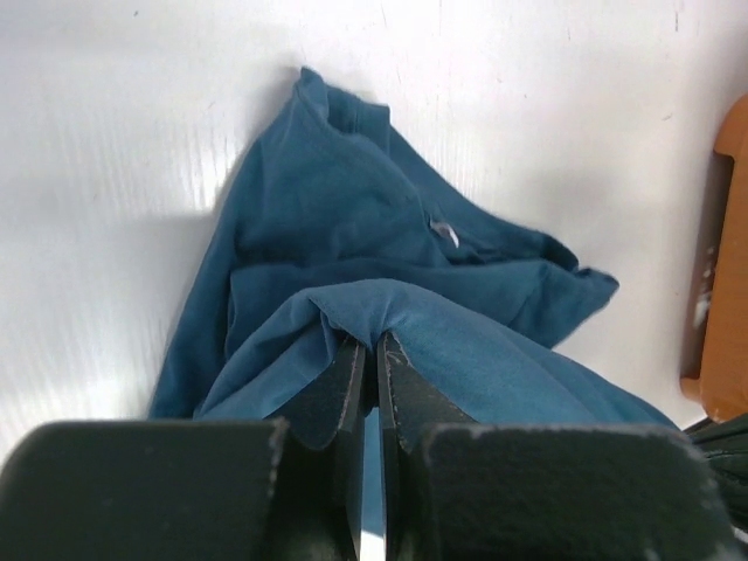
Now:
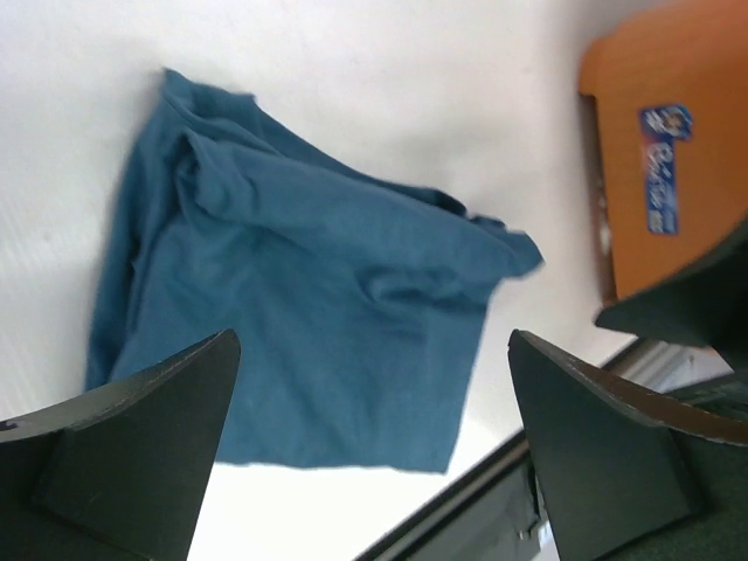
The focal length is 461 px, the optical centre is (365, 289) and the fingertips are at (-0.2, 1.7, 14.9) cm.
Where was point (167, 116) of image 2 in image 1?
[300, 122]
